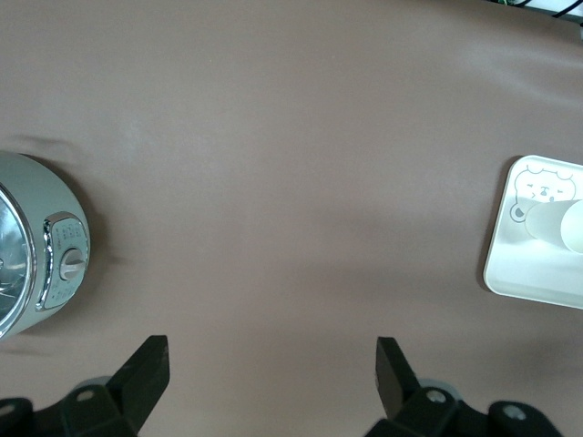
**Question:** Who's closer to the camera, the rice cooker or pixel 48,382? Use a full sentence.
**Answer:** Between pixel 48,382 and the rice cooker, the nearer to the camera turns out to be the rice cooker.

**Question:** The tray is how far from the camera? Tell me briefly.
**Answer:** The tray sits 22.0 inches from the camera.

**Question:** How far apart, point to point, are pixel 359,293 and pixel 488,326? Use a full sentence.
**Answer:** In the real scene, pixel 359,293 and pixel 488,326 are separated by 8.8 inches, point to point.

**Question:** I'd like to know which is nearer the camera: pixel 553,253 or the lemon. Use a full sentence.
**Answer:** I'd need a view that shows the lemon, and this one doesn't.

**Question:** Find the distance between pixel 352,415 and the camera. Tell me briefly.
**Answer:** Pixel 352,415 lies at roughly 22.5 inches from the camera.

